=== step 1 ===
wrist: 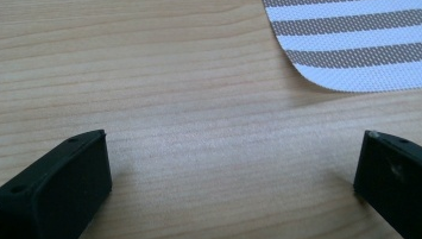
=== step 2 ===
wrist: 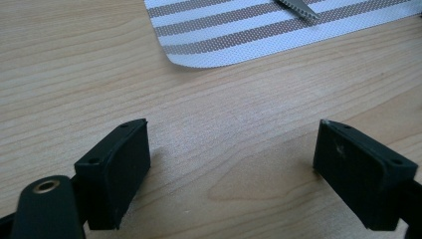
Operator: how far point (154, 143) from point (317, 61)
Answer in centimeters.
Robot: 11.1 cm
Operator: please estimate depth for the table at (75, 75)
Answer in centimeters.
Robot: 12.7 cm
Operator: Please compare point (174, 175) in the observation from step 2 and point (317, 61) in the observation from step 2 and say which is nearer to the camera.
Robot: point (174, 175) in the observation from step 2
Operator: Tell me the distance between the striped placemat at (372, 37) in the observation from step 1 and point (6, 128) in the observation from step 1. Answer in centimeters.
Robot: 17.6 cm
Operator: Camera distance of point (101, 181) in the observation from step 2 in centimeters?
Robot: 6.3 cm
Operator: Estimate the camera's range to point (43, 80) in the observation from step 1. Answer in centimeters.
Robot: 11.7 cm
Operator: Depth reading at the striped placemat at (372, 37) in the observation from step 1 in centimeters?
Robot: 13.3 cm
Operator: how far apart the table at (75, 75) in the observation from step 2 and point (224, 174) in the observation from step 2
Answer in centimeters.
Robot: 10.4 cm
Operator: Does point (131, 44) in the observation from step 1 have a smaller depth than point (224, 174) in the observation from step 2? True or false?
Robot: false
